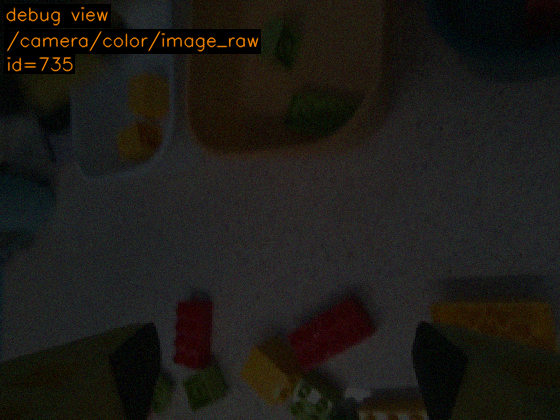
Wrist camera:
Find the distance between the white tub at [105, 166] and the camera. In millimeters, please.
377 mm.
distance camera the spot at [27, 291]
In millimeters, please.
551 mm.
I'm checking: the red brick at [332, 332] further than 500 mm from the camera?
No.
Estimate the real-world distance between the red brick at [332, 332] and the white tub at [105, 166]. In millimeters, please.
298 mm.
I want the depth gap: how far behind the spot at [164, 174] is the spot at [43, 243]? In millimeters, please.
173 mm.
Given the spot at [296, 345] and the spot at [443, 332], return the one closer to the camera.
The spot at [443, 332].
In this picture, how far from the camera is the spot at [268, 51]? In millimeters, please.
280 mm.
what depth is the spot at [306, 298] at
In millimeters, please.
290 mm.
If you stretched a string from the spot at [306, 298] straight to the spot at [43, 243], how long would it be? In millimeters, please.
464 mm.
